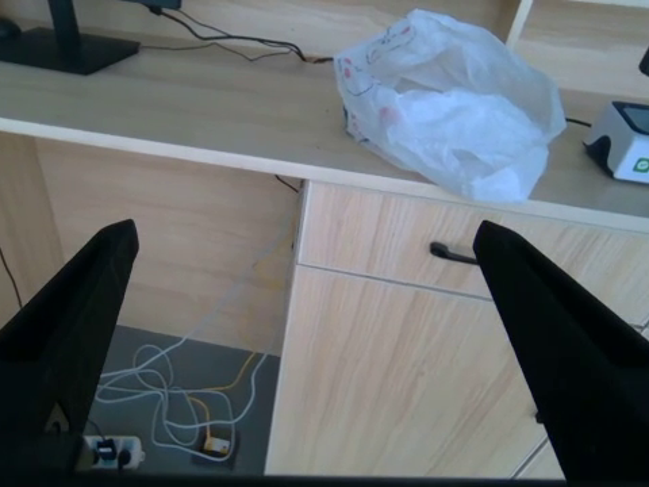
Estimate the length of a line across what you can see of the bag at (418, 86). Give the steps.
Physical span ≈ 26.0 cm
Edges: (344, 50), (548, 150)
Span in pixels = √((548 - 344)² + (150 - 50)²) = 227 px
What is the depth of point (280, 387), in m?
0.758
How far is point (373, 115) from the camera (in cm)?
47.2
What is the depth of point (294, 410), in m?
0.791
